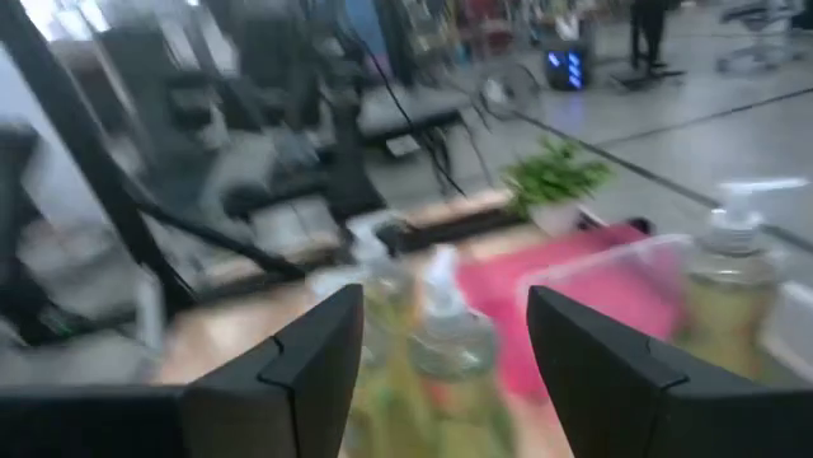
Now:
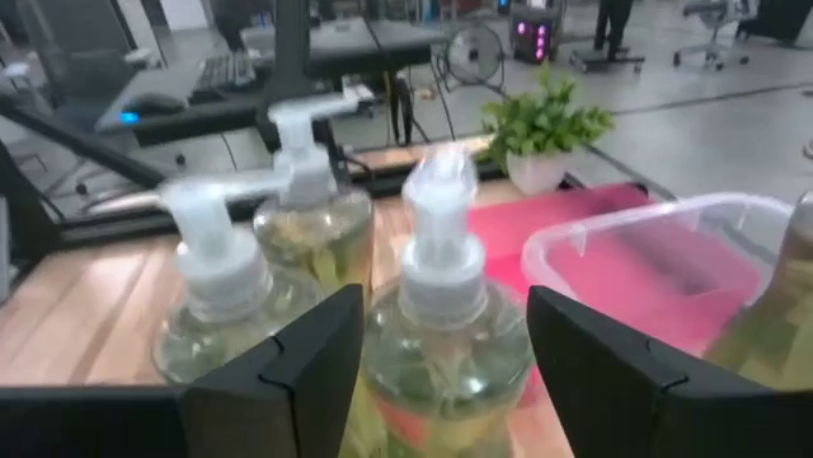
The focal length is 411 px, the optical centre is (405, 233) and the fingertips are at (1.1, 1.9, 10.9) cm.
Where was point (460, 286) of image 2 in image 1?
[453, 317]
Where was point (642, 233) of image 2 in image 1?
[637, 262]
